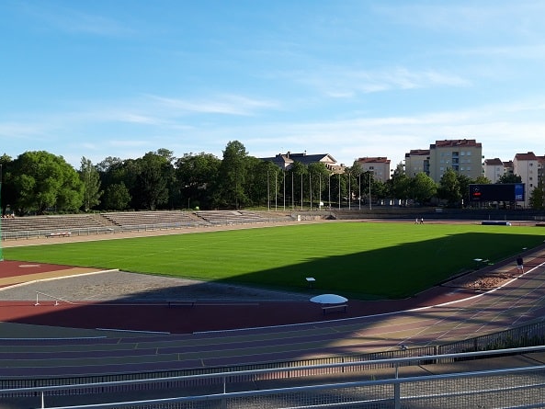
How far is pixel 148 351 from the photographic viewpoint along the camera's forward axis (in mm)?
20095

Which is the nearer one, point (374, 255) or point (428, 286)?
point (428, 286)

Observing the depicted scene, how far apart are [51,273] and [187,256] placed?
38.4 feet

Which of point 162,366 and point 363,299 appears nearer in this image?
point 162,366

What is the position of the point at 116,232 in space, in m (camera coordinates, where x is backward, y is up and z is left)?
(-74.70, -3.77, 21.21)

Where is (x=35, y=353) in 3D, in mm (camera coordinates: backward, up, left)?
(-20082, -5408, 8577)

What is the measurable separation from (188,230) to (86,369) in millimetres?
62532

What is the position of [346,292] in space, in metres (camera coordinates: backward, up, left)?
(-30.50, -5.06, -4.27)

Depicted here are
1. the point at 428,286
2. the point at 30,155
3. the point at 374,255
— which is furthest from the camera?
the point at 30,155

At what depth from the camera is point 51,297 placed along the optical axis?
30.5 meters

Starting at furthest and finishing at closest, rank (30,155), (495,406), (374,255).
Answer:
1. (30,155)
2. (374,255)
3. (495,406)

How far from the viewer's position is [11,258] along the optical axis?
48588 millimetres

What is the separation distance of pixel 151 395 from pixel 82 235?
210 feet

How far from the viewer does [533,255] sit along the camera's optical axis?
156ft

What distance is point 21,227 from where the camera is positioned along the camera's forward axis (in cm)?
6897

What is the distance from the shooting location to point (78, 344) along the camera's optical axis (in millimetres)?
21196

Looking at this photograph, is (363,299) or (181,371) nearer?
(181,371)

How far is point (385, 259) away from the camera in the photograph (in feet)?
145

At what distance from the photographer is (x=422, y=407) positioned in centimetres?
639

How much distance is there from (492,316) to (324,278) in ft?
41.3

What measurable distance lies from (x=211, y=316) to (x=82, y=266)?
816 inches

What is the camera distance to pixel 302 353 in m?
19.0

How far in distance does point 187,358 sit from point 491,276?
2383 centimetres
